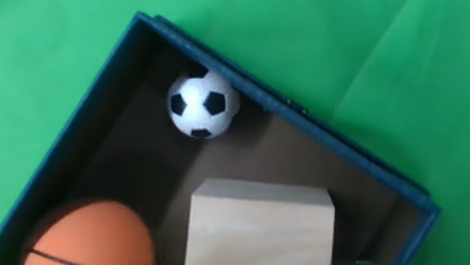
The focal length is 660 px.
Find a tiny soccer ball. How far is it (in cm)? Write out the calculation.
Location: (202, 107)
Opposite edges: (167, 113), (237, 98)
Size in pixels = √((237 - 167)² + (113 - 98)²) = 72 px
Real size ≈ 3.3 cm
Depth = focal length × real size / size in pixels = 660 × 3.3 / 72 = 30.2 cm
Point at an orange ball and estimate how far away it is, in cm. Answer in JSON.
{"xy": [88, 254], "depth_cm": 28.0}
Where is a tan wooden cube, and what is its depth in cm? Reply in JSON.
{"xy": [261, 239], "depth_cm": 26.9}
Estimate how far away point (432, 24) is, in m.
0.335
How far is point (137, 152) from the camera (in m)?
0.336
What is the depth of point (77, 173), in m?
0.332
